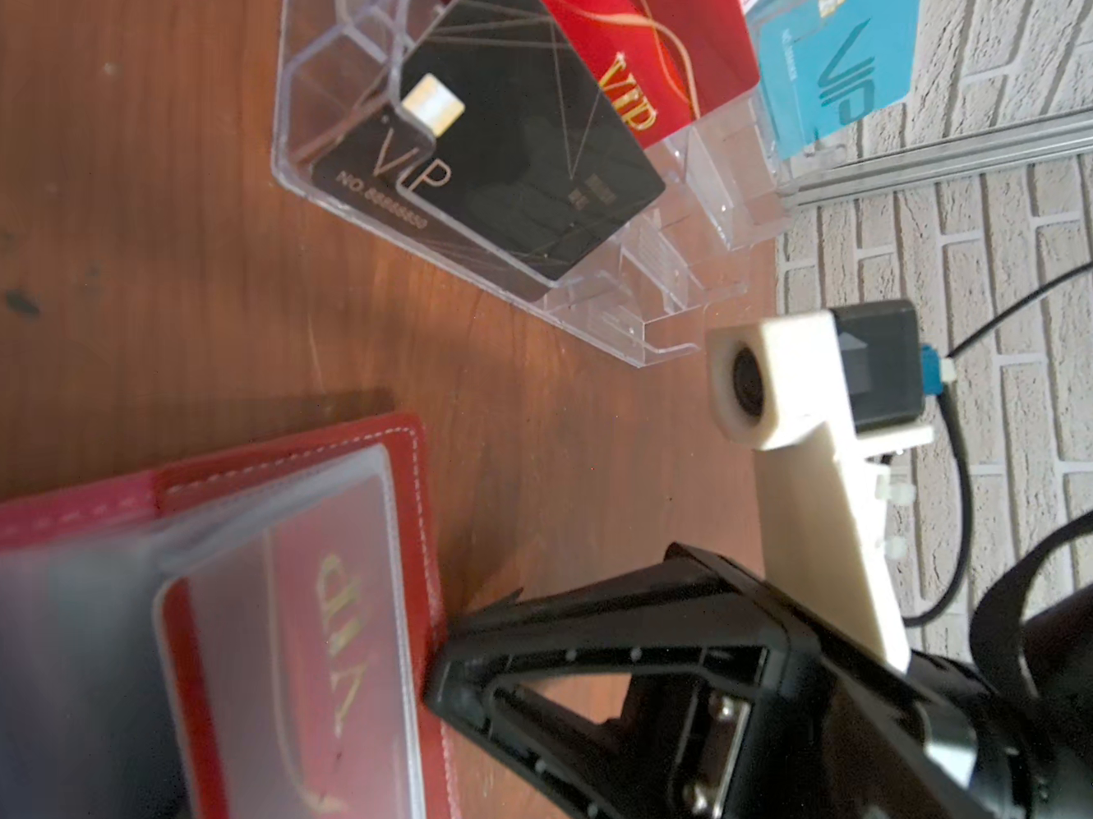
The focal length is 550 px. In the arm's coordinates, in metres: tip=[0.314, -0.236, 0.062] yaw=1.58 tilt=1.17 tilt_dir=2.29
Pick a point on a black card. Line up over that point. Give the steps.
Black card: pixel (537, 170)
Spot straight below the gripper: (394, 691)
Offset right in the picture ≈ 0.014 m
Offset up in the picture ≈ 0.109 m
Picture right, in the arm's axes = (cos(yaw), sin(yaw)) = (cos(1.58), sin(1.58)) = (-0.009, 1.000)
Picture up, in the arm's axes = (-sin(yaw), cos(yaw)) = (-1.000, -0.009)
Move = offset right * picture right + offset up * picture up = 0.014 * (-0.009, 1.000) + 0.109 * (-1.000, -0.009) = (-0.109, 0.013) m
Target = tip + move = (0.314, -0.236) + (-0.109, 0.013) = (0.205, -0.223) m
Distance to move = sqrt((-0.109)^2 + 0.013^2) = 0.110 m
Lined up before the move (within 0.02 m)? 0.110 >= 0.02, so no
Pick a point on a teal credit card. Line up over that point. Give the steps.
Teal credit card: pixel (833, 26)
Spot straight below the gripper: (394, 691)
Offset right in the picture ≈ 0.102 m
Offset up in the picture ≈ 0.187 m
Picture right, in the arm's axes = (cos(yaw), sin(yaw)) = (cos(1.58), sin(1.58)) = (-0.009, 1.000)
Picture up, in the arm's axes = (-sin(yaw), cos(yaw)) = (-1.000, -0.009)
Move = offset right * picture right + offset up * picture up = 0.102 * (-0.009, 1.000) + 0.187 * (-1.000, -0.009) = (-0.188, 0.100) m
Target = tip + move = (0.314, -0.236) + (-0.188, 0.100) = (0.126, -0.136) m
Distance to move = sqrt((-0.188)^2 + 0.100^2) = 0.213 m
Lined up before the move (within 0.02 m)? 0.213 >= 0.02, so no
